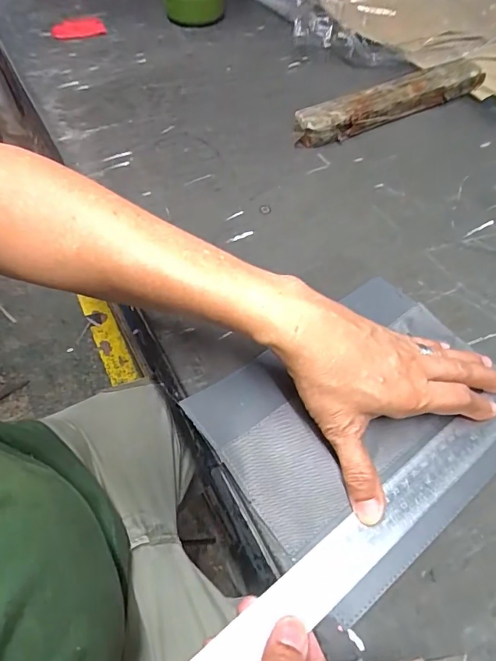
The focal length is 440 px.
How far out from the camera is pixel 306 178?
1.645 feet

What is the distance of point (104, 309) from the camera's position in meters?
1.420

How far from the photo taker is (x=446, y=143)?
0.532 m

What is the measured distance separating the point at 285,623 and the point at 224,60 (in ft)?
2.286

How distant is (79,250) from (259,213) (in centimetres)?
24.3

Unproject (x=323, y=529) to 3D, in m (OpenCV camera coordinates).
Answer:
(0.048, 0.127, 0.283)

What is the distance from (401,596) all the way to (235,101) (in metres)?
0.570

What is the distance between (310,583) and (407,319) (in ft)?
0.724

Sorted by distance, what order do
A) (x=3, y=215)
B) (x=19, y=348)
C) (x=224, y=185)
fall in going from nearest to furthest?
(x=3, y=215) → (x=224, y=185) → (x=19, y=348)

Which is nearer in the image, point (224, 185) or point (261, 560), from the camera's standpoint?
point (261, 560)

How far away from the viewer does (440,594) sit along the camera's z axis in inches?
10.43

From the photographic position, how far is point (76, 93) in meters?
0.593

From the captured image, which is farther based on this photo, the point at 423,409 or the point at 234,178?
the point at 234,178

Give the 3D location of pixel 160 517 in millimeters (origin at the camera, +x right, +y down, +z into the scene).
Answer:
(-95, 202, 482)

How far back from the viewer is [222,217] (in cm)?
45.9

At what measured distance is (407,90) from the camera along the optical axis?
1.794 ft

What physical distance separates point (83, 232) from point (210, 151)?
0.304 m

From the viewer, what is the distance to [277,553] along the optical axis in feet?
0.914

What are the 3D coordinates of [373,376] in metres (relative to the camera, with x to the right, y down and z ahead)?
(0.079, 0.028, 0.277)

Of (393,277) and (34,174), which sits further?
(393,277)

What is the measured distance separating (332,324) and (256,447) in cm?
10.5

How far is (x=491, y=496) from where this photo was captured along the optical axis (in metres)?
0.297

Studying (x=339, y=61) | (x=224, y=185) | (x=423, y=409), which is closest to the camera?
(x=423, y=409)
